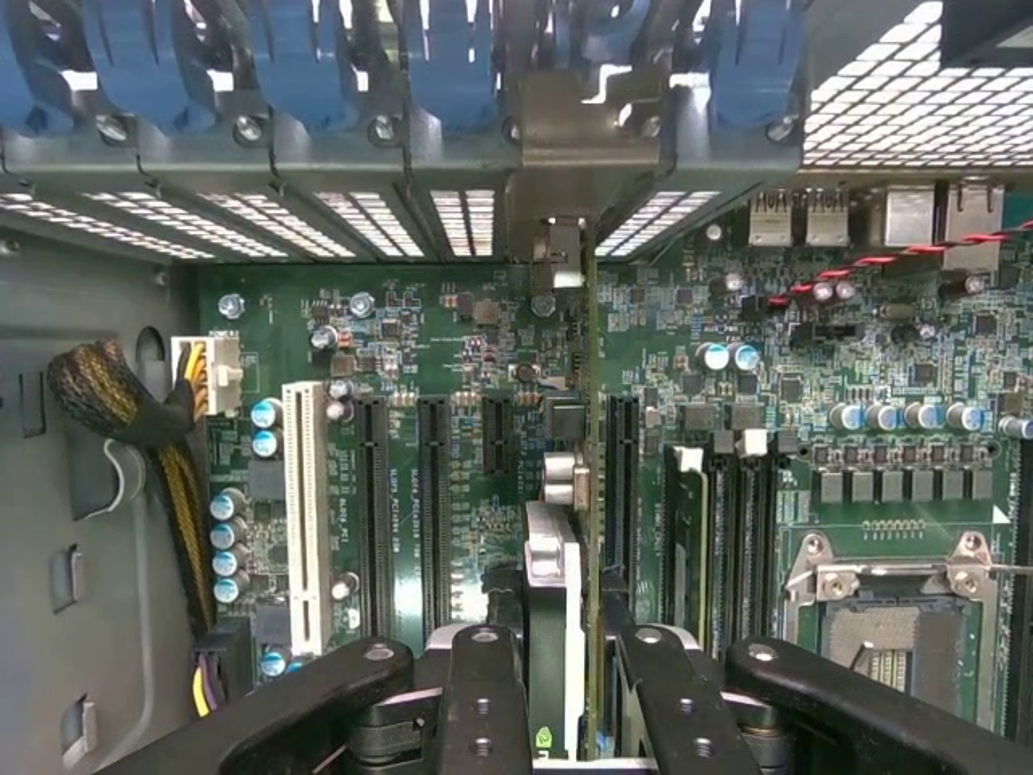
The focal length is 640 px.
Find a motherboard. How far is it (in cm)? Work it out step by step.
Position in the image: (809, 472)
Edge pixels: (208, 425), (1019, 480)
Apparent size = sqrt((1019 - 208)^2 + (480 - 425)^2) = 813 px
True size ≈ 27.3 cm
Depth = focal length * true size / apparent size = 640 * 27.3 / 813 = 21.5 cm
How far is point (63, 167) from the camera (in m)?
0.095
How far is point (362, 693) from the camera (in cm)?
9.4
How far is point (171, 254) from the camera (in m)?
0.175
